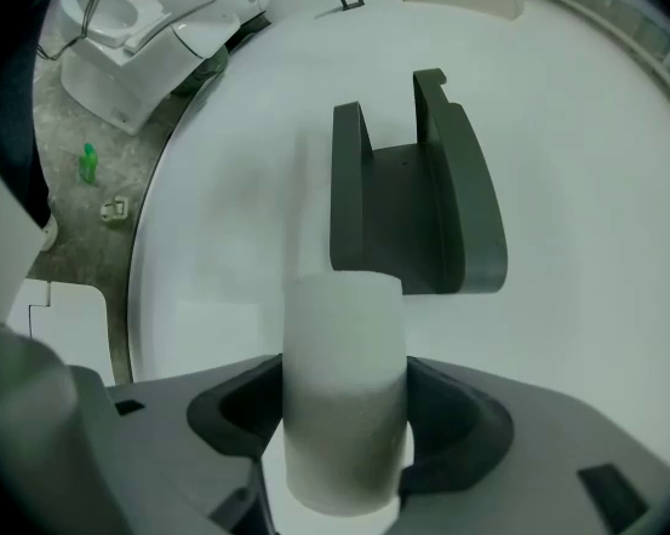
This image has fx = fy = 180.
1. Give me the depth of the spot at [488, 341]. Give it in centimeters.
About 13 centimeters
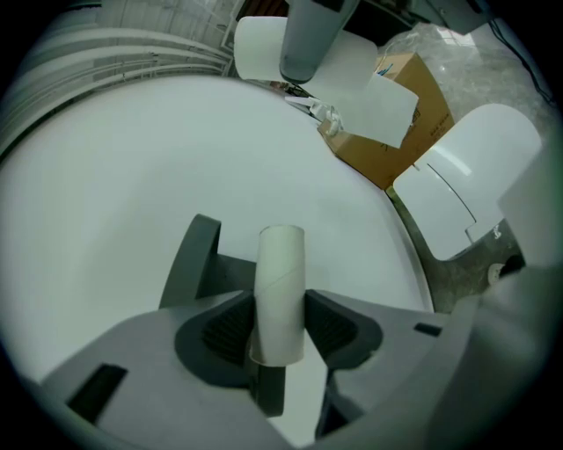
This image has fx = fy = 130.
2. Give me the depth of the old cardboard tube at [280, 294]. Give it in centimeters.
About 9 centimeters
